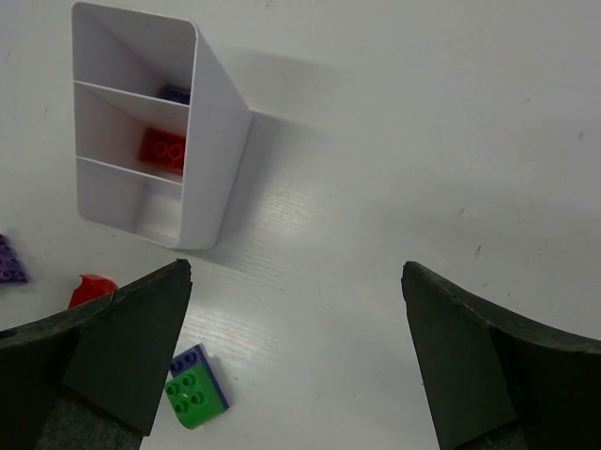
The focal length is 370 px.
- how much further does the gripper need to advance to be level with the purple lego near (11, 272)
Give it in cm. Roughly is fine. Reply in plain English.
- Counting only the direction the gripper points, the purple lego near (11, 272) is ahead of the jaw tips by 11 centimetres.
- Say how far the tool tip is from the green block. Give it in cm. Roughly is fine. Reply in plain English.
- From the fingertips, the distance to the green block comes to 22 centimetres.
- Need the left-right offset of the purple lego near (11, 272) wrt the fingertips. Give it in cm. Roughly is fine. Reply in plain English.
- Measured left/right from the fingertips, the purple lego near (11, 272) sits 29 centimetres to the left.
